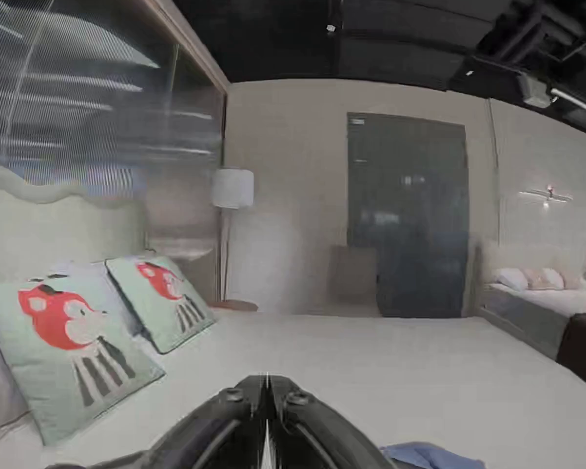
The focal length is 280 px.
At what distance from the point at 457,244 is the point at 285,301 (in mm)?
2043

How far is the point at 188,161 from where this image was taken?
7.175ft

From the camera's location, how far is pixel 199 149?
2404 millimetres

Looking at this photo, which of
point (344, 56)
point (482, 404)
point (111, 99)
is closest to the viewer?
point (482, 404)

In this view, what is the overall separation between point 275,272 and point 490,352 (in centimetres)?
230.7

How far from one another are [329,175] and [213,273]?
5.226ft

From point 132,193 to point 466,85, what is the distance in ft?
12.492

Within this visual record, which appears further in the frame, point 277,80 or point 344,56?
point 277,80

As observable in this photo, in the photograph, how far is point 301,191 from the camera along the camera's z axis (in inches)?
116.14

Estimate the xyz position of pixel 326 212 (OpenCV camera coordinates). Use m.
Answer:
(0.359, -0.238, 2.927)

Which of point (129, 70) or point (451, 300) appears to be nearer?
point (129, 70)

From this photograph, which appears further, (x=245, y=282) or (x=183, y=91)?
(x=245, y=282)

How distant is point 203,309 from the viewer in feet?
3.716

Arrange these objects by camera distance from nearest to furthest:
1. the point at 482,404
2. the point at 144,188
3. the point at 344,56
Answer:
the point at 482,404
the point at 144,188
the point at 344,56

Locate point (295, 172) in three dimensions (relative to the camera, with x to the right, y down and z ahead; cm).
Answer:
(2.8, -67.4, 295.9)

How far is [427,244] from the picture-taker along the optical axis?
2.844 meters

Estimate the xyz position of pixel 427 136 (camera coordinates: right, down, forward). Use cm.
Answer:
(153.8, -114.3, 283.8)

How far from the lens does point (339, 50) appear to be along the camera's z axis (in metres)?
2.415

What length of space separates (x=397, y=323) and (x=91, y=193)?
5.305 ft

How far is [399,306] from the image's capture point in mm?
2866

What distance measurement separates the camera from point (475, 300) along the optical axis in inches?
105.15

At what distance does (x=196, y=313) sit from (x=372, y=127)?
2.711 m

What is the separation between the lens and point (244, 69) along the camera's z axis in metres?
3.049
